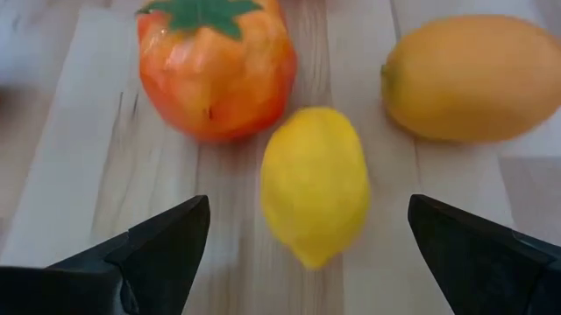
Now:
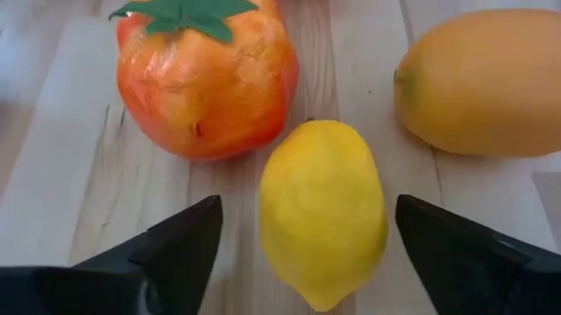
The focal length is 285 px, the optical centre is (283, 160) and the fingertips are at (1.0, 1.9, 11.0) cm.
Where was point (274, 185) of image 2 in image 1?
[274, 165]
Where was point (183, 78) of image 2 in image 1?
[199, 68]
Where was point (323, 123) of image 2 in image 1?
[318, 110]
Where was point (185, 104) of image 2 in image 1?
[199, 91]
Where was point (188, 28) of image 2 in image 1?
[203, 25]
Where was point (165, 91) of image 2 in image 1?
[182, 79]
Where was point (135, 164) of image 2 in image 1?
[148, 146]
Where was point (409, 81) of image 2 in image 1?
[392, 77]
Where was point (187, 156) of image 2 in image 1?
[199, 136]
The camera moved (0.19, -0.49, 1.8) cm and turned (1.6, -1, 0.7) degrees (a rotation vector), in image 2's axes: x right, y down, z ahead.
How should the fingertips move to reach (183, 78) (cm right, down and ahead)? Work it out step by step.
Same point in image 1: (199, 68)
Lens distortion: small
Corrected for the turn = (199, 68) rotated by (-1.6, 1, -0.7) degrees = (204, 78)
Shift in x = 204 - 183 = 21 px
Pixels from centre = 204 - 283 = -79 px
Depth = (focal length * move right - pixels from centre * move ahead) / shift = (285 * 0.19 - (-79) * 1.8) / 21 = (54.15 - (-142.2)) / 21 = 196.35 / 21 = 9.3 cm
Right of the camera = (x - centre x) * depth / focal length = (183 - 283) * 9.3 / 285 = -3.3 cm
Down from the camera = (y - centre y) * depth / focal length = (78 - 160) * 9.3 / 285 = -2.7 cm
From the fingertips = (right, down, depth) - fingertips = (-3.3, -2.7, 9.3) - (1.0, 1.9, 11.0) = (-4.3, -4.6, -1.7) cm
Would closing now pinch that exact spot? no
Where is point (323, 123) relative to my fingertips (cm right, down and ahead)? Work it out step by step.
Same point in image 1: (318, 110)
Lens distortion: small
Corrected for the turn = (318, 110) rotated by (-1.6, 1, -0.7) degrees = (322, 118)
Shift in y = 118 - 123 = -5 px, too small to triangulate
Depth ~ 10.9 cm
Right of the camera = (x - centre x) * depth / focal length = (323 - 283) * 10.9 / 285 = 1.5 cm
Down from the camera = (y - centre y) * depth / focal length = (123 - 160) * 10.9 / 285 = -1.4 cm
From the fingertips = (right, down, depth) - fingertips = (1.5, -1.4, 10.9) - (1.0, 1.9, 11.0) = (0.5, -3.3, -0.1) cm
Would closing now pinch that exact spot? no
